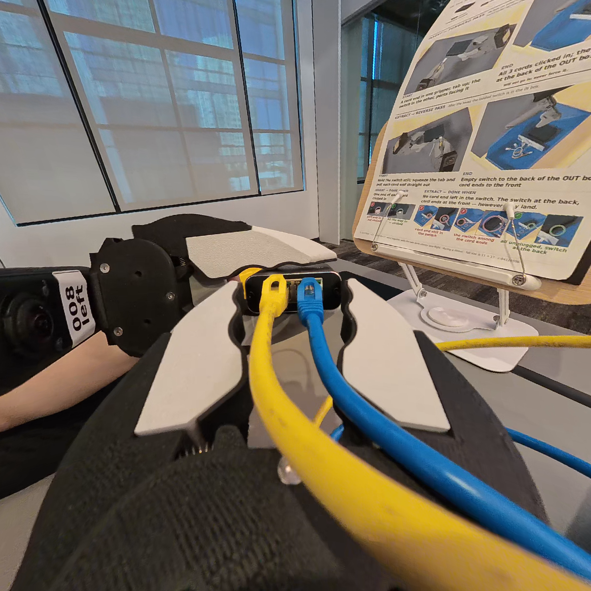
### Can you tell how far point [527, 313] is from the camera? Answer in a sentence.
Point [527, 313] is at a depth of 1.71 metres.

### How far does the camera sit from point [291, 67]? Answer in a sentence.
By my estimate, point [291, 67] is 2.94 metres from the camera.

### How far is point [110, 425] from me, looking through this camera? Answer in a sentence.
Point [110, 425] appears at a camera distance of 0.06 metres.

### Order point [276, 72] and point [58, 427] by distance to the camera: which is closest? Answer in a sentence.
Of the two, point [276, 72] and point [58, 427], the one nearest the camera is point [58, 427].

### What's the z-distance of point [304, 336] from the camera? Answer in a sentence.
From where the picture was taken, point [304, 336] is about 0.44 metres away.

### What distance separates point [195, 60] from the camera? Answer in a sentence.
Relative to the camera, point [195, 60] sits at a depth of 2.39 metres.

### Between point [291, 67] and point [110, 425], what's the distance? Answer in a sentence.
The real-world distance between point [291, 67] and point [110, 425] is approximately 3.97 metres.

